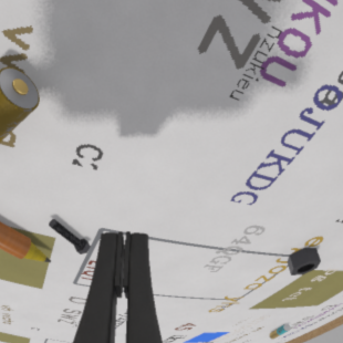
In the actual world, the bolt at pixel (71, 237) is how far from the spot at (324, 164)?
about 161 millimeters
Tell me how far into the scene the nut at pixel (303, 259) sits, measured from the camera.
about 238 millimeters
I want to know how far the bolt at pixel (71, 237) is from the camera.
about 189 millimeters
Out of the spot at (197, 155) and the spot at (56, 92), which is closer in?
the spot at (56, 92)
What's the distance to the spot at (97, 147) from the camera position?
about 144 millimeters
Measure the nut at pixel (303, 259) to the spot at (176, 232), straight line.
about 117 millimeters
